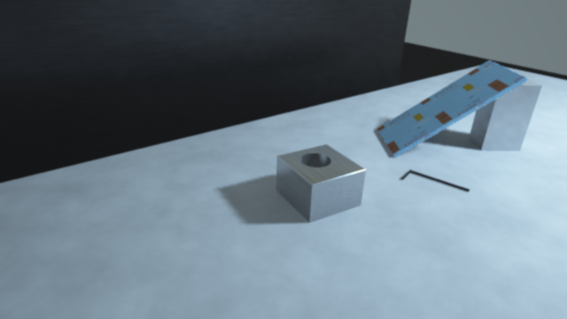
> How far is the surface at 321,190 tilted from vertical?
0°
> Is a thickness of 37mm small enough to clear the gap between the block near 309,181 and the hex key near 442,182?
yes
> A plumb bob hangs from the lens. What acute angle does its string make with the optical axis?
63°
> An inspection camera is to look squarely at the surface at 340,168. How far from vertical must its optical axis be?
0°
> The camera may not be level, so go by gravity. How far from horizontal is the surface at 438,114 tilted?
36°
